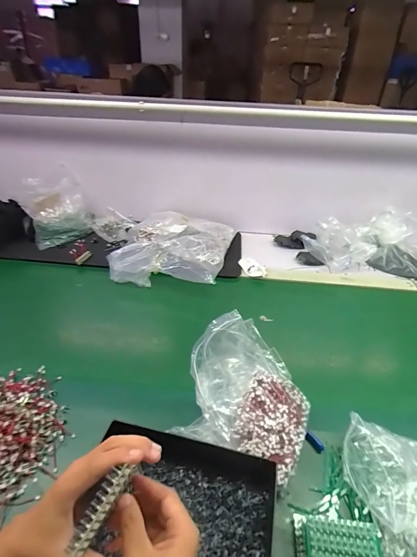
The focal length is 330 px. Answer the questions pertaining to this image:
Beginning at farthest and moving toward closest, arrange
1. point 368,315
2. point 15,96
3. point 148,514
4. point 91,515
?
point 15,96 > point 368,315 > point 148,514 > point 91,515

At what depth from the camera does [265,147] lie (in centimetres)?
102.5

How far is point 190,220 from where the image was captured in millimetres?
1033

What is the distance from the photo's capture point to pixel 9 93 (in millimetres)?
990

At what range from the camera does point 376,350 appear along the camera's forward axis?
79.2 cm

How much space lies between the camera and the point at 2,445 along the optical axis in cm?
48.0

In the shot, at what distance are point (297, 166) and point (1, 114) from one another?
0.957m

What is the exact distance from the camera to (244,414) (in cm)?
47.6

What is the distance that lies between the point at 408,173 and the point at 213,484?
109.9cm

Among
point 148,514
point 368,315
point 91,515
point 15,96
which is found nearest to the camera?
point 91,515

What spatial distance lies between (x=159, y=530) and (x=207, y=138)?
3.171 ft

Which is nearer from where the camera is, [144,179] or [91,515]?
[91,515]

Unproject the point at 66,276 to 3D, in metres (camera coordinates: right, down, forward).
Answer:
(-0.400, -0.005, 0.925)

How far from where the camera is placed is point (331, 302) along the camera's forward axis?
825 mm

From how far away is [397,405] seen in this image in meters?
0.770

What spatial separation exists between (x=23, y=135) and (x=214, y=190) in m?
0.648

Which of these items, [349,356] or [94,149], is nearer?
[349,356]

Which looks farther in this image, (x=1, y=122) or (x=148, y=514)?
(x=1, y=122)

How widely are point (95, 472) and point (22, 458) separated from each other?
28.1 centimetres

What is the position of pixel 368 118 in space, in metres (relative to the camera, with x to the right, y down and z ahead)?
(0.464, -0.464, 0.953)

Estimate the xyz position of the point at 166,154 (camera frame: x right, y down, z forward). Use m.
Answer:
(-0.134, -0.398, 1.059)

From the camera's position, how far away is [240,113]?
96.0 cm

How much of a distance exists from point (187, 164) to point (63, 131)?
402 mm
